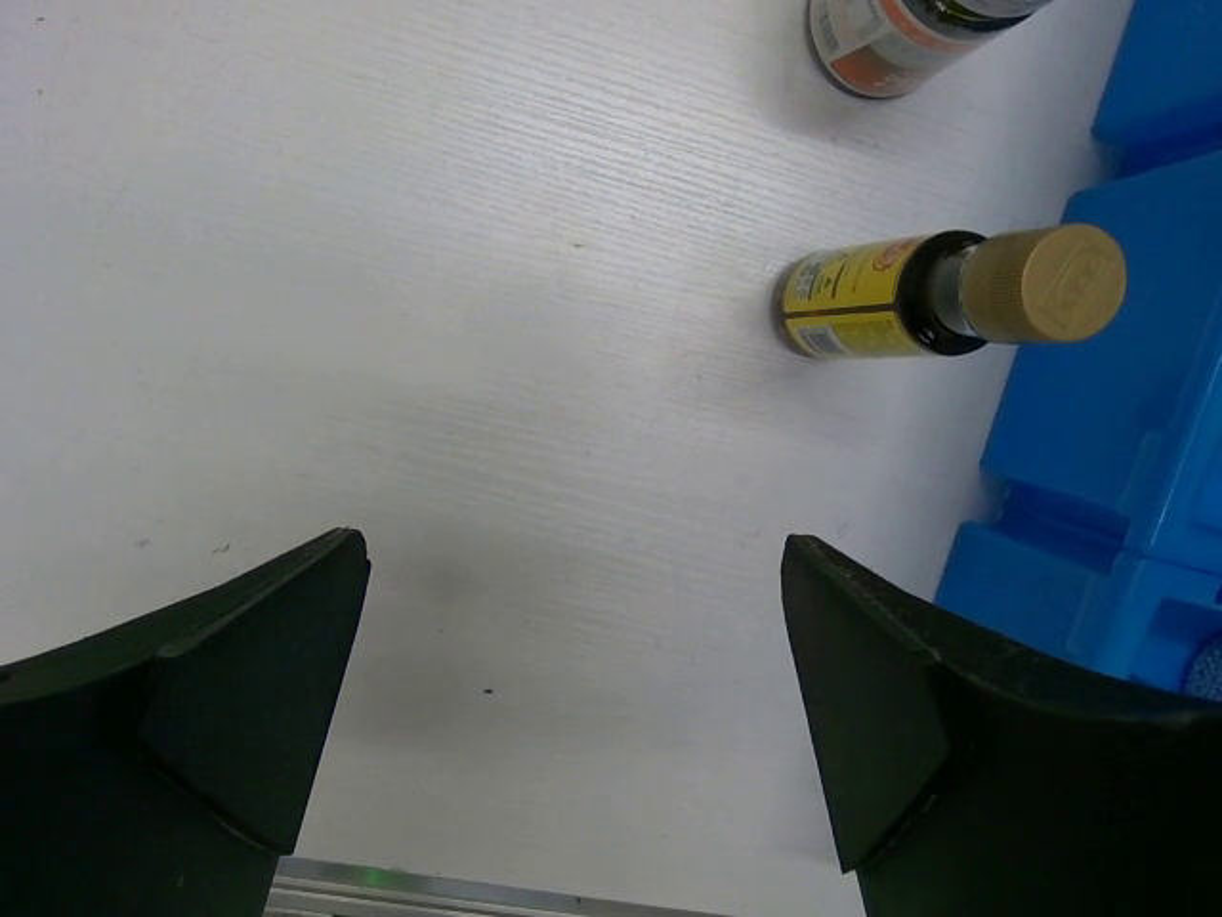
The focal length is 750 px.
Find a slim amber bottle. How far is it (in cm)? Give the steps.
Position in the image: (944, 295)
Endpoints: (946, 234), (953, 354)
Size in pixels = sqrt((953 - 946)**2 + (354 - 234)**2) = 120 px
Real size ~ 3.5 cm
Distance from the camera = focal length * real size / size in pixels = 750 * 3.5 / 120 = 21.9 cm
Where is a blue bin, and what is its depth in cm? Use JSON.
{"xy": [1159, 113], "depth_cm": 28.7}
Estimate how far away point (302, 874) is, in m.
0.345
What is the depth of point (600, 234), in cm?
30.9
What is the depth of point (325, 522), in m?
0.318
